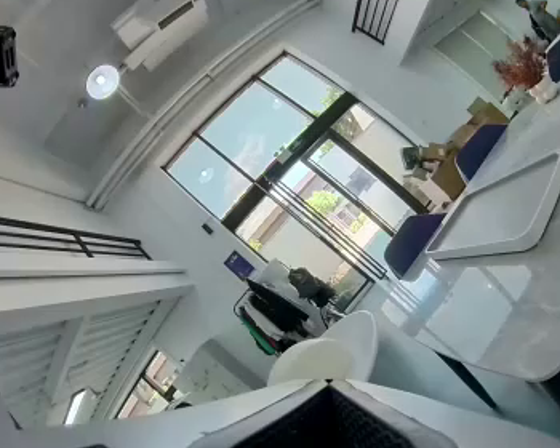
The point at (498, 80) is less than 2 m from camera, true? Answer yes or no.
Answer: No.
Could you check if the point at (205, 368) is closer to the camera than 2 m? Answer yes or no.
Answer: No.
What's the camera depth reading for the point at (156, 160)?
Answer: It's 4.51 m away.
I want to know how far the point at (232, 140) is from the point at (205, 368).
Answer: Roughly 3.99 m.
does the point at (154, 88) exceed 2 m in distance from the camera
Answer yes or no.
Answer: Yes.
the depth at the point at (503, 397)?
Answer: That's 0.59 m.
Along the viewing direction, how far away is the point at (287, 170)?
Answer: About 4.43 m from the camera.
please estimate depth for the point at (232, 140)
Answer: Approximately 4.65 m.
